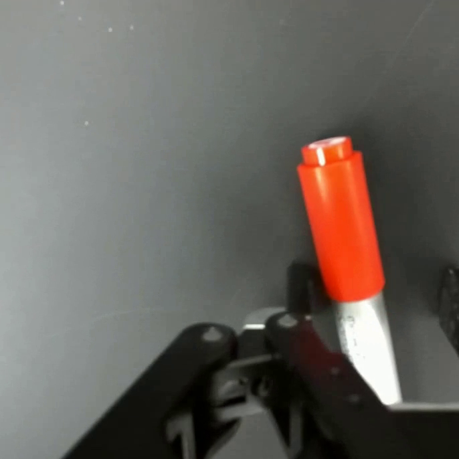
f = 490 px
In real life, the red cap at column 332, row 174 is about two inches long.
